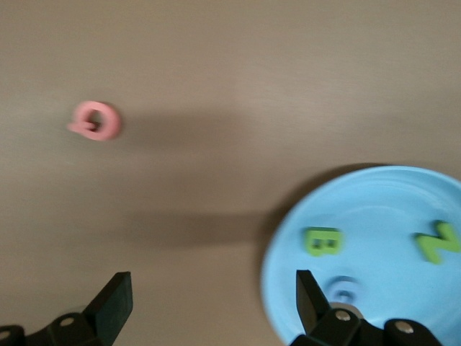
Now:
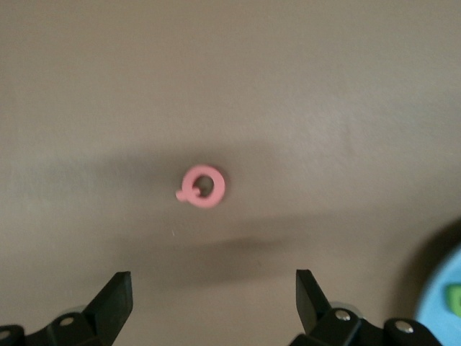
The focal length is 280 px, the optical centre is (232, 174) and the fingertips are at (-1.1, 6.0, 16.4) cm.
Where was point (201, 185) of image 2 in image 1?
[95, 120]
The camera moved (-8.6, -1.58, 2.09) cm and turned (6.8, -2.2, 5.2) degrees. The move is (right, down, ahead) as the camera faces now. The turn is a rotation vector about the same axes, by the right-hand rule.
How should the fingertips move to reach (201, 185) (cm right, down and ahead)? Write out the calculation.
In image 1: (95, 120)
Lens distortion: small
With the camera's turn undone = (95, 120) rotated by (-6.8, 2.2, -5.2) degrees = (107, 166)
Disparity in x = 107 − 201 = -94 px
Pixels from centre = 107 − 232 = -125 px
Depth = (focal length × move right − pixels from centre × move ahead) / disparity = (280 × (-8.6) − (-125) × 2.09) / (-94) = (-2408 − (-261.25)) / (-94) = -2146.75 / (-94) = 22.8 cm
Right of the camera = (x − centre x) × depth / focal length = (201 − 232) × 22.8 / 280 = -2.5 cm
Down from the camera = (y − centre y) × depth / focal length = (185 − 174) × 22.8 / 280 = 0.9 cm
Offset = (right, down, depth) − fingertips = (-2.5, 0.9, 22.8) − (-1.1, 6.0, 16.4) = (-1.4, -5.1, 6.4) cm
Between the fingers? no
